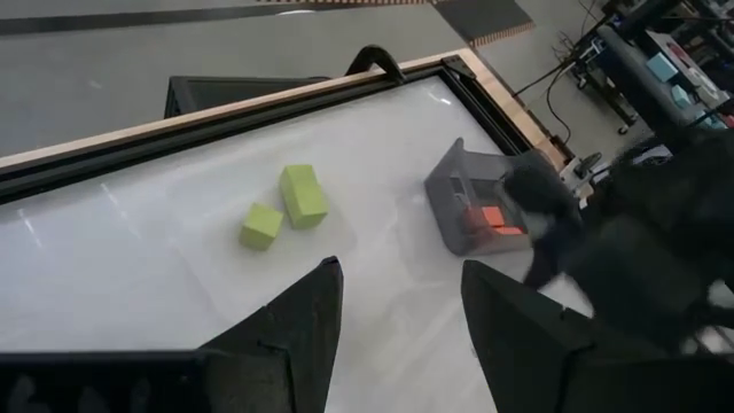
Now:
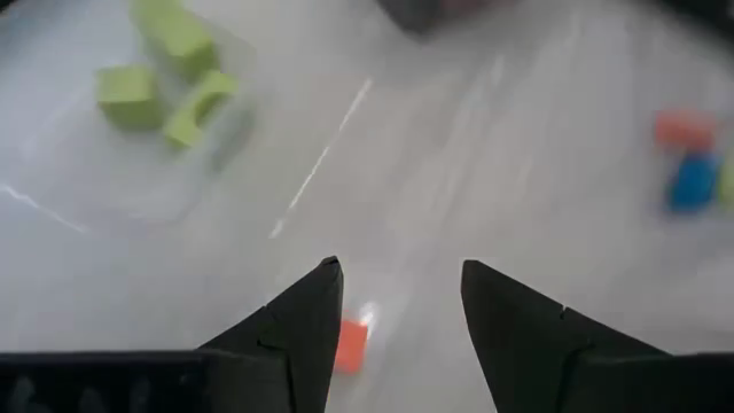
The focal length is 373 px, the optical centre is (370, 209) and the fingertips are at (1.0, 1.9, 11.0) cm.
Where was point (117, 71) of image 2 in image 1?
[262, 209]
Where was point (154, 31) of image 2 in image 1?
[295, 193]
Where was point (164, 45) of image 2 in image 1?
[298, 204]
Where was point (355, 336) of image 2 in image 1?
out of view
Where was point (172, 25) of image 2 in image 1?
[307, 194]
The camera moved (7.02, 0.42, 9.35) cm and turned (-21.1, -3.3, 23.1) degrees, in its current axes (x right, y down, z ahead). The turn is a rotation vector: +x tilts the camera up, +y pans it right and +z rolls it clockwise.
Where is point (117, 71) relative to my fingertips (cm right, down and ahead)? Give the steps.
Same point in image 1: (262, 209)
Lens distortion: small
Without the rotation = (262, 209) rotated by (21.1, 3.3, -23.1) degrees = (261, 111)
Parallax in x = 261 - 117 = 144 px
Pixels from centre = 261 - 370 = -109 px
Depth = (focal length * move right - pixels from centre * move ahead) / parallax = (373 * 7.02 - (-109) * 9.35) / 144 = (2618.46 - (-1019.15)) / 144 = 3637.61 / 144 = 25.3 cm
Right of the camera: about -17.4 cm
Down from the camera: about -9.5 cm
From the fingertips = (right, down, depth) - fingertips = (-17.4, -9.5, 25.3) - (1.0, 1.9, 11.0) = (-18.4, -11.4, 14.3) cm
Between the fingers? no
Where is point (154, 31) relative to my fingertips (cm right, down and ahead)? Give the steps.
Same point in image 1: (295, 193)
Lens distortion: small
Without the rotation = (295, 193) rotated by (21.1, 3.3, -23.1) degrees = (283, 81)
Parallax in x = 283 - 154 = 129 px
Pixels from centre = 283 - 370 = -87 px
Depth = (focal length * move right - pixels from centre * move ahead) / parallax = (373 * 7.02 - (-87) * 9.35) / 129 = (2618.46 - (-813.45)) / 129 = 3431.91 / 129 = 26.6 cm
Right of the camera: about -15.6 cm
Down from the camera: about -12.9 cm
From the fingertips = (right, down, depth) - fingertips = (-15.6, -12.9, 26.6) - (1.0, 1.9, 11.0) = (-16.6, -14.8, 15.6) cm
Between the fingers? no
